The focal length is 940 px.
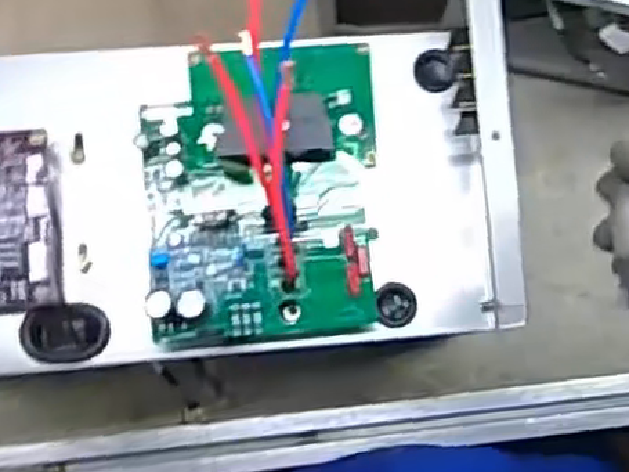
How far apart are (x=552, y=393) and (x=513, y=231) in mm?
303

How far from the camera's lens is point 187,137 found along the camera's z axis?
0.527m

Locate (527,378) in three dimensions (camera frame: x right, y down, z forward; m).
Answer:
(0.164, 0.109, 0.709)

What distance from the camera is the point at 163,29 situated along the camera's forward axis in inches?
29.27

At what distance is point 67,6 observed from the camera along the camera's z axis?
745 mm

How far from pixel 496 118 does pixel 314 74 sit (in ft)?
0.440

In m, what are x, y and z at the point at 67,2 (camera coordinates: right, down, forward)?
(-0.184, -0.177, 0.746)

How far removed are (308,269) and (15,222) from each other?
156 mm

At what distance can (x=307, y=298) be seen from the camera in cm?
51.8

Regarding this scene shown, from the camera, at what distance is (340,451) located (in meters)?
0.696

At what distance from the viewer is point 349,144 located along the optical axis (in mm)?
526

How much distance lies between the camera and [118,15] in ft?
2.446

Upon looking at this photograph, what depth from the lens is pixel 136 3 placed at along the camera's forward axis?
2.450ft

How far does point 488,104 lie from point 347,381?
33.5 cm

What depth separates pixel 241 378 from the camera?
0.730 m

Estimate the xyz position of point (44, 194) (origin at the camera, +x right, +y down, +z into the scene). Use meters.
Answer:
(-0.142, -0.022, 0.531)
